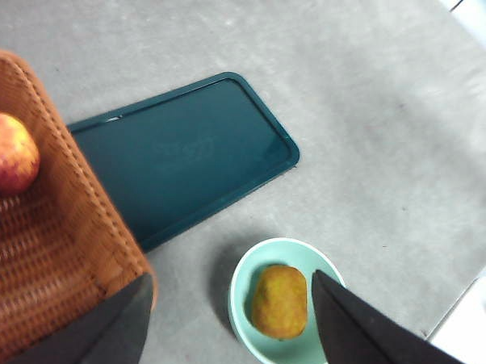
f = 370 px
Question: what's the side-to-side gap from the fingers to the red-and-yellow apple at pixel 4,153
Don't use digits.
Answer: Eighteen centimetres to the left.

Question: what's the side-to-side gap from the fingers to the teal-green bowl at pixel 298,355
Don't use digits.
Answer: Six centimetres to the right.

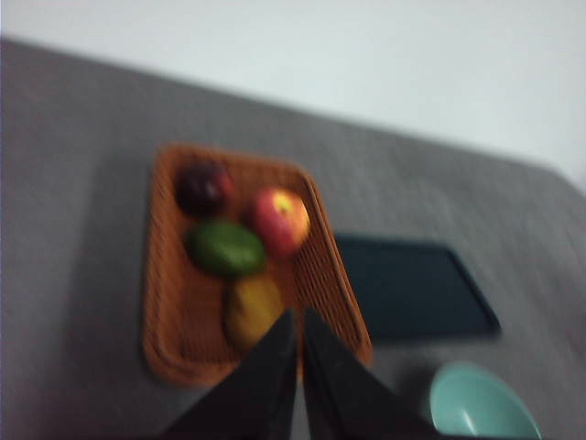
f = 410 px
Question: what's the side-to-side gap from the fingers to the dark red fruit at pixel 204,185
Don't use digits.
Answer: Eleven centimetres to the left.

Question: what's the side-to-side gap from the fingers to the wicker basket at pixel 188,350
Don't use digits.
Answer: Ten centimetres to the left.

